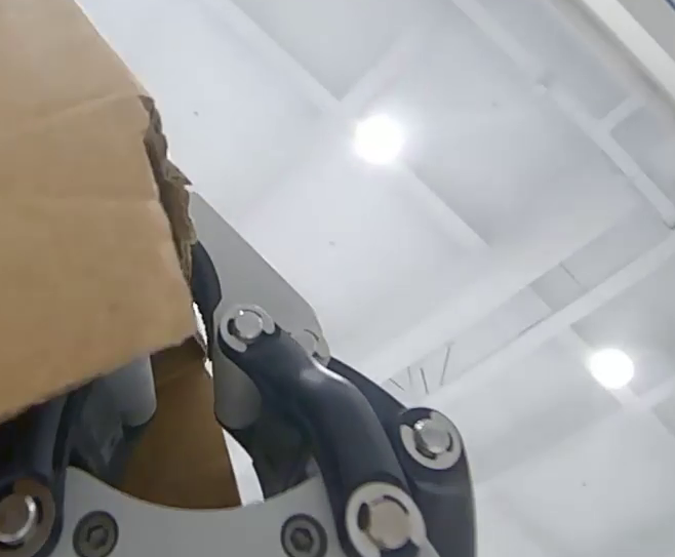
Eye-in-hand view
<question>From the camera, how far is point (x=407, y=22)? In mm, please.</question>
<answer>Depth: 5835 millimeters.</answer>
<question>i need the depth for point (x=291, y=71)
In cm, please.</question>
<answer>Looks like 616.5 centimeters.</answer>
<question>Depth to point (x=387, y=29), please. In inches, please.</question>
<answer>Roughly 232.0 inches from the viewpoint.</answer>
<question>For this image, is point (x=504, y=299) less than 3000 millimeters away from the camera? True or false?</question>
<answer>false</answer>
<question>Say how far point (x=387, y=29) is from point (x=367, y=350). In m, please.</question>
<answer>Roughly 4.283 meters in a straight line.</answer>
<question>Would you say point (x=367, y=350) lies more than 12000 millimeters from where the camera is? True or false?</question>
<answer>false</answer>
